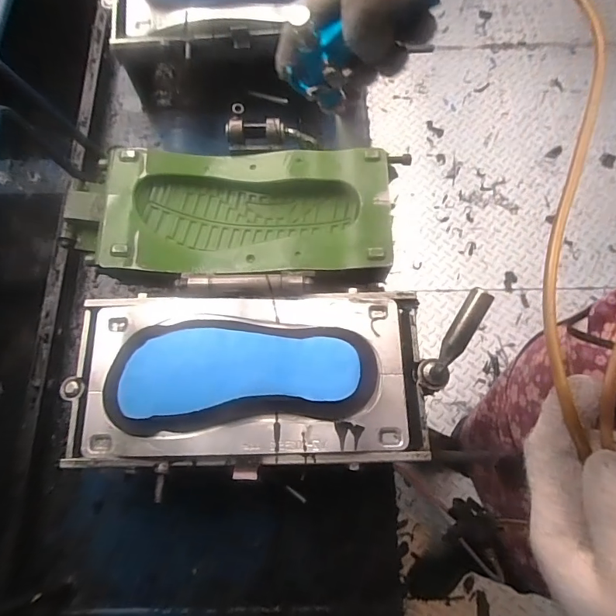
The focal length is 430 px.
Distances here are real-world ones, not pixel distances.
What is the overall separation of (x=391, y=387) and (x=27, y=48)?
1510 millimetres

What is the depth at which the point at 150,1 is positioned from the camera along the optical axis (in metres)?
0.673

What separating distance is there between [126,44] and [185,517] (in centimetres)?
70.1

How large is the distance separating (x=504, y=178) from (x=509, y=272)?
15.14 inches

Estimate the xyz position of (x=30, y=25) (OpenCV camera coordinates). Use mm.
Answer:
(-806, -822, 1256)

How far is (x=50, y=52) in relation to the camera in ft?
4.346

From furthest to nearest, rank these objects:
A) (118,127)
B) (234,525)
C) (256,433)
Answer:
(118,127)
(234,525)
(256,433)

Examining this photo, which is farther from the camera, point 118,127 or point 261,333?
point 118,127

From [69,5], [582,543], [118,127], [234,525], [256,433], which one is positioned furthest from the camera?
[69,5]

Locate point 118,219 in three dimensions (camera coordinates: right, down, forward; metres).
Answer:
(-0.235, -0.109, 0.534)

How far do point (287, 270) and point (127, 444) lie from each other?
0.262 meters

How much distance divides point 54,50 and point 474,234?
1467mm

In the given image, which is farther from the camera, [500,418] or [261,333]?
[500,418]

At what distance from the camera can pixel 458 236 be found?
1495mm

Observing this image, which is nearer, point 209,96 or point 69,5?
point 209,96

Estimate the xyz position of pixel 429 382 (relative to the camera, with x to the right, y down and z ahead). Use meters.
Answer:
(0.137, 0.084, 0.487)

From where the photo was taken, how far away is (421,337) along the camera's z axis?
1377 mm

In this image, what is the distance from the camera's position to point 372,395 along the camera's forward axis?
46.7 cm

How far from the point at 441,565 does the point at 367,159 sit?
1.123 metres

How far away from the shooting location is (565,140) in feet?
5.247

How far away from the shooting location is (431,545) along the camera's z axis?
1195 millimetres

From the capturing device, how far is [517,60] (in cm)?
176.2

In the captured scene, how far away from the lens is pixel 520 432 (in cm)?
50.1
